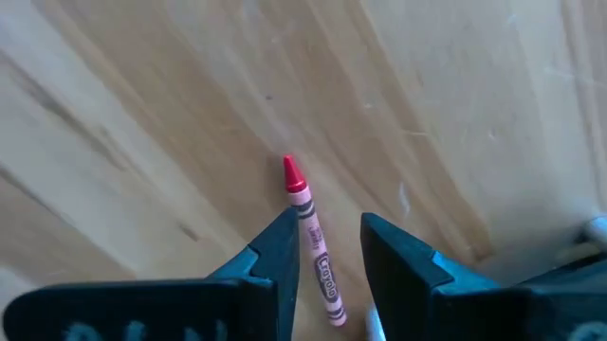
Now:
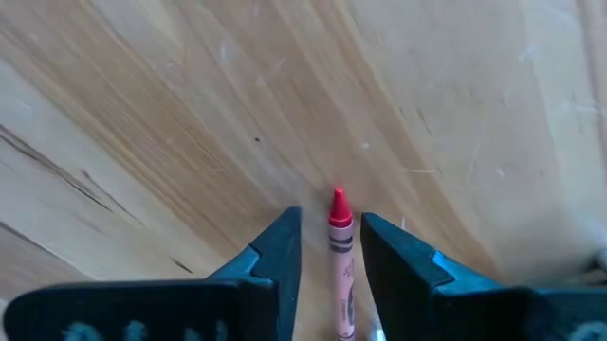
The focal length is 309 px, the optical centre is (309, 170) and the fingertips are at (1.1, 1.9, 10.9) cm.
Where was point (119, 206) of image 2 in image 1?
[131, 165]
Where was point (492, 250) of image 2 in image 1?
[486, 219]
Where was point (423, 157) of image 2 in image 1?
[420, 119]
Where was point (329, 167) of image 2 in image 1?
[334, 127]
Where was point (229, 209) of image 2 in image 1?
[237, 168]
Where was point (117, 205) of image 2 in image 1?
[130, 164]
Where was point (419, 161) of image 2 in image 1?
[417, 123]
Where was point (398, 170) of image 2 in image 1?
[397, 132]
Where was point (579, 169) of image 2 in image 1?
[563, 136]
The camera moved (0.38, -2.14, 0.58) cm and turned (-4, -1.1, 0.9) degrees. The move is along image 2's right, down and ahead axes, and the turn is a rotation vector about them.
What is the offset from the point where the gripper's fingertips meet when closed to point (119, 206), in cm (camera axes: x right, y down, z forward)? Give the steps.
Match in image 1: (131, 165)
Lens distortion: small
With the camera's turn undone = (131, 165) rotated by (4, 1.1, -0.9) degrees = (138, 146)
Disparity in y = 146 − 206 = -60 px
Pixels from centre = 146 − 170 = -24 px
Depth = (focal length × move down − pixels from centre × move ahead) ÷ disparity = (309 × (-2.14) − (-24) × 0.58) ÷ (-60) = (-661.26 − (-13.92)) ÷ (-60) = -647.34 ÷ (-60) = 10.8 cm
Right of the camera = (x − centre x) × depth ÷ focal length = (119 − 309) × 10.8 ÷ 309 = -6.6 cm
Down from the camera = (y − centre y) × depth ÷ focal length = (206 − 170) × 10.8 ÷ 309 = 1.3 cm
From the fingertips = (right, down, depth) − fingertips = (-6.6, 1.3, 10.8) − (1.1, 1.9, 10.9) = (-7.7, -0.6, -0.1) cm
If I closed now, would that point be between the fingertips? no
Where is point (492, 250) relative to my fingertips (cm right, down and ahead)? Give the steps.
Match in image 1: (486, 219)
Lens distortion: small
With the camera's turn undone = (486, 219) rotated by (4, 1.1, -0.9) degrees = (493, 195)
Disparity in y = 195 − 250 = -55 px
Pixels from centre = 195 − 170 = 25 px
Depth = (focal length × move down − pixels from centre × move ahead) ÷ disparity = (309 × (-2.14) − 25 × 0.58) ÷ (-55) = (-661.26 − 14.5) ÷ (-55) = -675.76 ÷ (-55) = 12.3 cm
Right of the camera = (x − centre x) × depth ÷ focal length = (492 − 309) × 12.3 ÷ 309 = 7.3 cm
Down from the camera = (y − centre y) × depth ÷ focal length = (250 − 170) × 12.3 ÷ 309 = 3.2 cm
From the fingertips = (right, down, depth) − fingertips = (7.3, 3.2, 12.3) − (1.1, 1.9, 10.9) = (6.2, 1.3, 1.4) cm
If I closed now, would that point be between the fingertips? no
